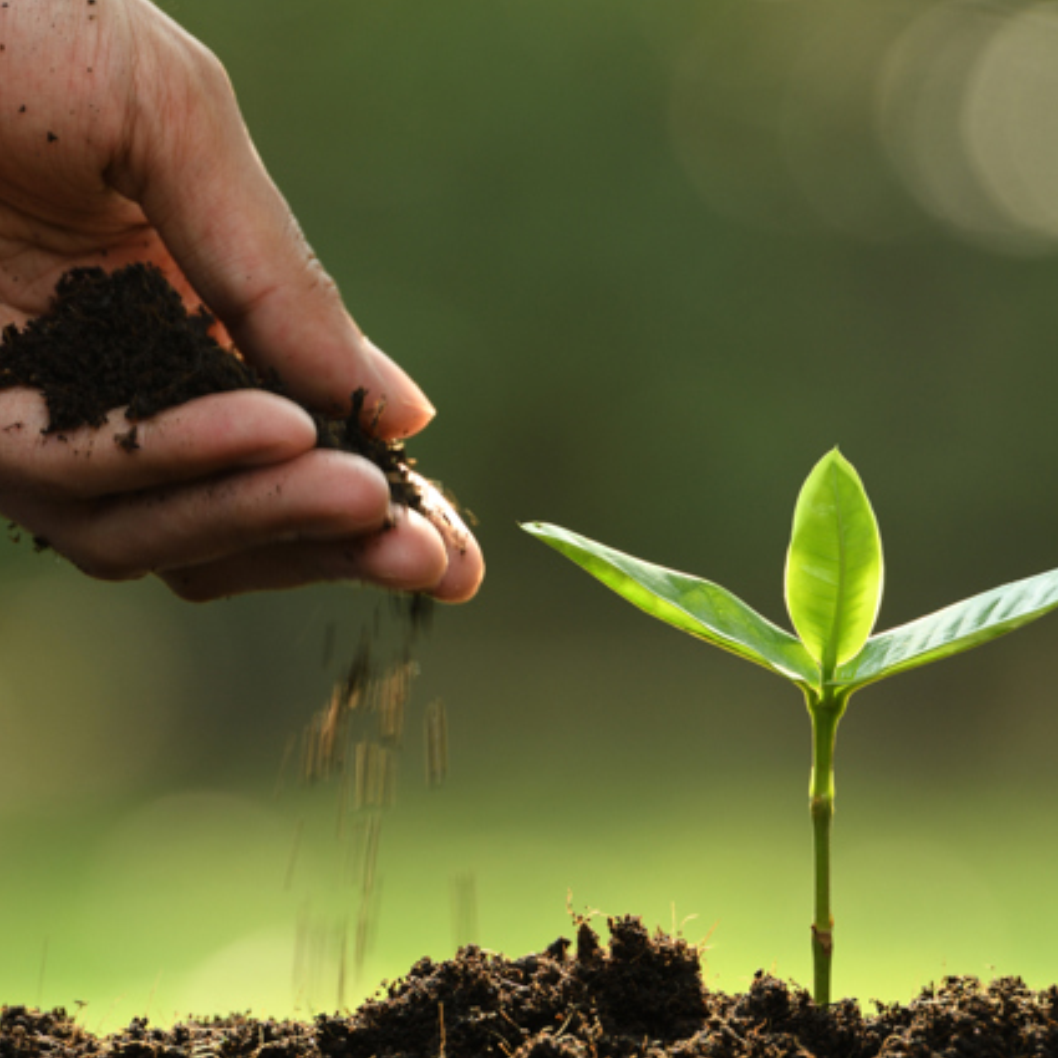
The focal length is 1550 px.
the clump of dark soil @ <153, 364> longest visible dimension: 70 millimetres
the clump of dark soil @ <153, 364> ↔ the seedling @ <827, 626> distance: 116 millimetres
